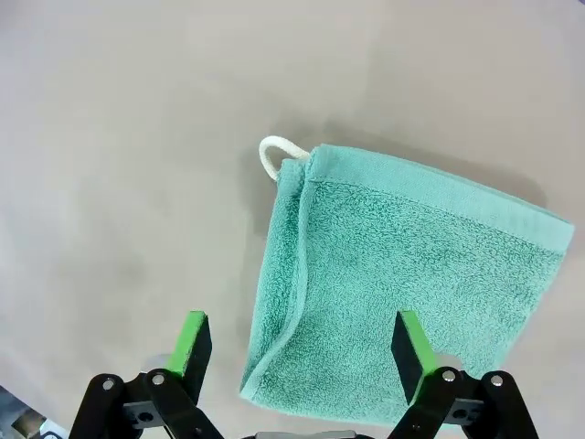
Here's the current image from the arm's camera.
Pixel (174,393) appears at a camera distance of eight centimetres.
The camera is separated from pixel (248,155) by nineteen centimetres.
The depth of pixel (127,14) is sixteen centimetres.
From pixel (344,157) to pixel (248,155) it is six centimetres.
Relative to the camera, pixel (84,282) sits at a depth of twenty-three centimetres.
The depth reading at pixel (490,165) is seventeen centimetres.
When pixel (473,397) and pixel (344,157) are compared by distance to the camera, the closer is pixel (473,397).
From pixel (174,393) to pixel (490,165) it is nineteen centimetres.
